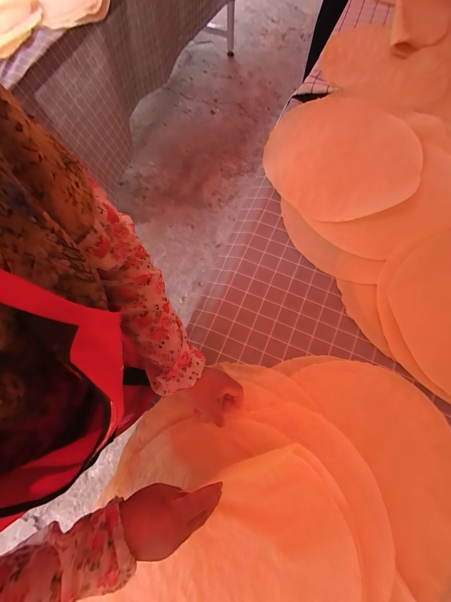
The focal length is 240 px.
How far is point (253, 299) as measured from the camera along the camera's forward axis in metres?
0.511

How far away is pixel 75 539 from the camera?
25.6 cm

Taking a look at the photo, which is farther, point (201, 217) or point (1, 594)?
point (201, 217)

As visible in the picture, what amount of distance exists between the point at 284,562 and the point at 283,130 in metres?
0.832

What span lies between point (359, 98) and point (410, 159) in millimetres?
230

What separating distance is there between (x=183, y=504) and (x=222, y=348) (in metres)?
0.246

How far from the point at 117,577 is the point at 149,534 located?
45mm

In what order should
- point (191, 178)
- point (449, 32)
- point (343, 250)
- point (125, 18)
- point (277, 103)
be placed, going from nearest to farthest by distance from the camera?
point (343, 250) < point (449, 32) < point (125, 18) < point (191, 178) < point (277, 103)

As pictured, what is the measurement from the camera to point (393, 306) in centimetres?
49.5

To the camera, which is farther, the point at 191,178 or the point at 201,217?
the point at 191,178

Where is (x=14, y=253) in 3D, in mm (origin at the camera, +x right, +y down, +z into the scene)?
(-143, -32, 163)

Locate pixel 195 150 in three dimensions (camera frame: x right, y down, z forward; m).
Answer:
(-0.194, -0.973, 1.560)

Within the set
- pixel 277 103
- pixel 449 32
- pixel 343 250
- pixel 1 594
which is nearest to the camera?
pixel 1 594

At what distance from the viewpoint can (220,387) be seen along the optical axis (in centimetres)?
37.1

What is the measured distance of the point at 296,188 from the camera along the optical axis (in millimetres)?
557

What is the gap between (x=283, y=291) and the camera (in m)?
0.512

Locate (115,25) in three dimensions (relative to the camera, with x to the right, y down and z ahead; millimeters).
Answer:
(-431, -1075, 940)

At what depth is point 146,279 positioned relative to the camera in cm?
33.4

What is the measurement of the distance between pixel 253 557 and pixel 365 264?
54.8 centimetres

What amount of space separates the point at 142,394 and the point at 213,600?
0.380 m

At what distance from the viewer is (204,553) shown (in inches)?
14.23

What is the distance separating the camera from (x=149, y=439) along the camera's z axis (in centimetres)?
42.6
